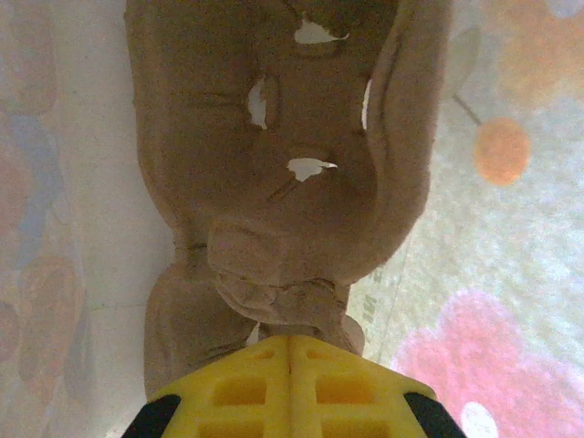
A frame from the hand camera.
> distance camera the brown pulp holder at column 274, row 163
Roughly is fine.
The brown pulp holder at column 274, row 163 sits about 134 millimeters away.
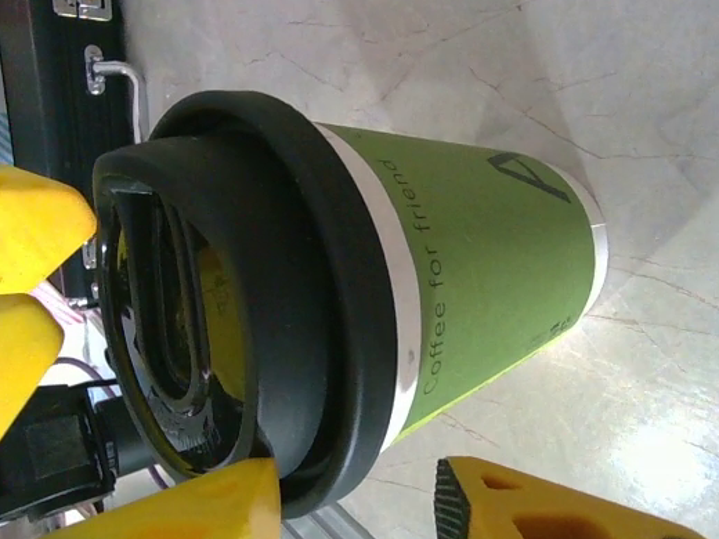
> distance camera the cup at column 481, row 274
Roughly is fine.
The cup at column 481, row 274 sits about 108 millimeters away.
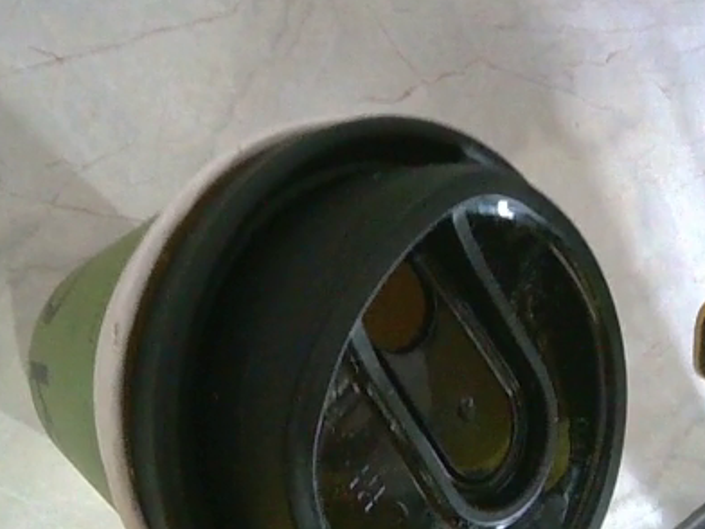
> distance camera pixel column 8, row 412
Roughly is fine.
Pixel column 8, row 412 sits about 178 millimeters away.
